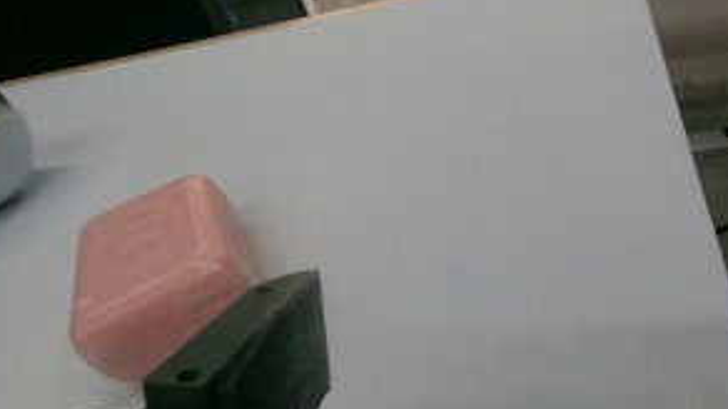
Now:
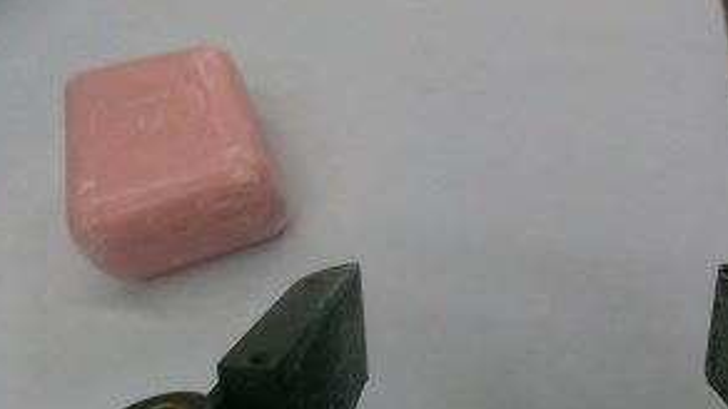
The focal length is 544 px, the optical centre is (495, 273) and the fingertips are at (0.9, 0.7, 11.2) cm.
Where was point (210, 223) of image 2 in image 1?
[189, 314]
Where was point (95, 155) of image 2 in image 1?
[93, 278]
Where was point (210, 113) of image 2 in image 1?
[187, 224]
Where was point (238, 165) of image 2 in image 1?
[204, 260]
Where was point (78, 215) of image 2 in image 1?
[76, 328]
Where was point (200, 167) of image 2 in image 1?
[173, 268]
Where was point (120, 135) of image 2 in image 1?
[114, 258]
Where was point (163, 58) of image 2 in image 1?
[155, 191]
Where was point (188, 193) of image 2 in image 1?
[163, 291]
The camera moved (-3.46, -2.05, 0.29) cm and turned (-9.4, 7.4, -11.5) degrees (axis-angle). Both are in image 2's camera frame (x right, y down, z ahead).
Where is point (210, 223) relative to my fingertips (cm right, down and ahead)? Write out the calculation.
Same point in image 1: (189, 314)
Lens distortion: small
With the camera's turn undone = (189, 314) rotated by (9.4, -7.4, 11.5) degrees = (92, 149)
Disparity in x = 92 - 210 = -118 px
Pixels from centre = 92 - 495 = -403 px
Depth = (focal length · move right - pixels from centre · move ahead) / disparity = (544 · (-3.46) - (-403) · 0.29) / (-118) = (-1882.24 - (-116.87)) / (-118) = -1765.37 / (-118) = 15.0 cm
Right of the camera = (x - centre x) · depth / focal length = (210 - 495) · 15.0 / 544 = -7.9 cm
Down from the camera = (y - centre y) · depth / focal length = (223 - 273) · 15.0 / 544 = -1.4 cm
Offset = (right, down, depth) - fingertips = (-7.9, -1.4, 15.0) - (0.9, 0.7, 11.2) = (-8.8, -2.1, 3.8) cm
Between the fingers? no
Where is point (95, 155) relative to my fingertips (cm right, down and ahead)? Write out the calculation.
Same point in image 1: (93, 278)
Lens distortion: small
With the camera's turn undone = (93, 278) rotated by (9.4, -7.4, 11.5) degrees = (-23, 84)
Disparity in x = -23 - 95 = -118 px
Pixels from centre = -23 - 495 = -518 px
Depth = (focal length · move right - pixels from centre · move ahead) / disparity = (544 · (-3.46) - (-518) · 0.29) / (-118) = (-1882.24 - (-150.22)) / (-118) = -1732.02 / (-118) = 14.7 cm
Right of the camera = (x - centre x) · depth / focal length = (95 - 495) · 14.7 / 544 = -10.8 cm
Down from the camera = (y - centre y) · depth / focal length = (155 - 273) · 14.7 / 544 = -3.2 cm
Offset = (right, down, depth) - fingertips = (-10.8, -3.2, 14.7) - (0.9, 0.7, 11.2) = (-11.7, -3.9, 3.5) cm
Between the fingers? no
